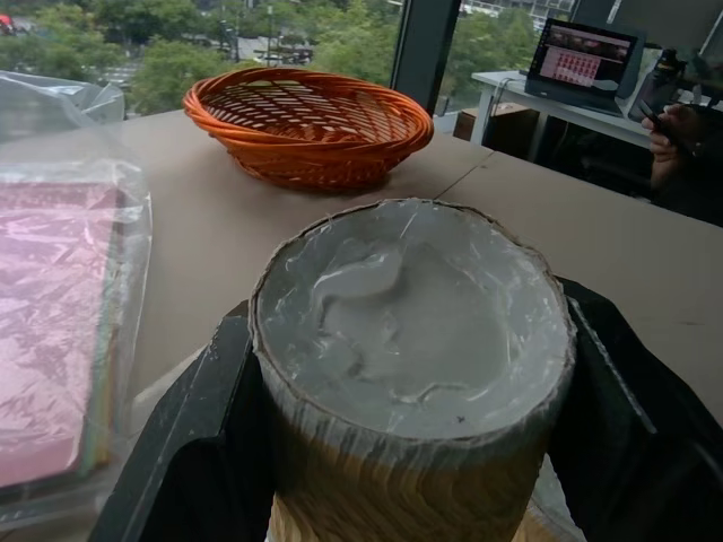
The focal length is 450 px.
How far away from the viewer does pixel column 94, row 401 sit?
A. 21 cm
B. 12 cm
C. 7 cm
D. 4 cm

A. 21 cm

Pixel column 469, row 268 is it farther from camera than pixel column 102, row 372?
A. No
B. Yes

A. No

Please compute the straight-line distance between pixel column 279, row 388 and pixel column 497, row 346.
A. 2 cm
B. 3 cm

B. 3 cm

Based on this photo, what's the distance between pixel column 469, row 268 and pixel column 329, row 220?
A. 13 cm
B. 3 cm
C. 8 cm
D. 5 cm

B. 3 cm

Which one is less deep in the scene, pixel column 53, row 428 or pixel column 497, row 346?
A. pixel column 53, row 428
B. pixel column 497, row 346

B. pixel column 497, row 346

